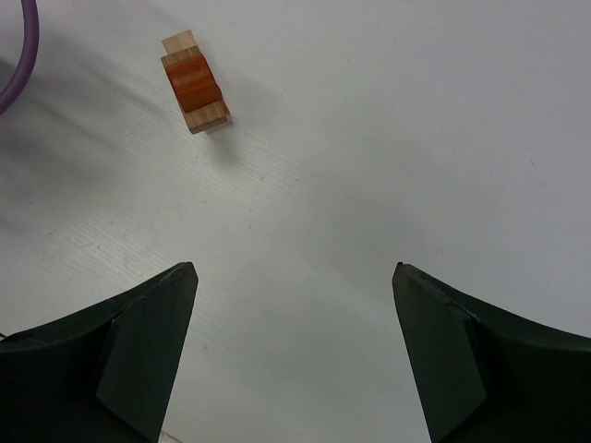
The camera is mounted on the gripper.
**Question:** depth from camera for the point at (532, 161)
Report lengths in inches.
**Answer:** 15.7in

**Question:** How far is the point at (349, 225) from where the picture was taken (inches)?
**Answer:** 15.0in

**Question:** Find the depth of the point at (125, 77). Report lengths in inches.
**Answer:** 14.4in

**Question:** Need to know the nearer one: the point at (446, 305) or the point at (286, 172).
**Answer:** The point at (446, 305)

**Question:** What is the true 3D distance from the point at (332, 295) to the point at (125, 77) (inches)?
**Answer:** 12.1in

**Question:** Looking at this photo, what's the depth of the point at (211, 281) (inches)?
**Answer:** 14.5in

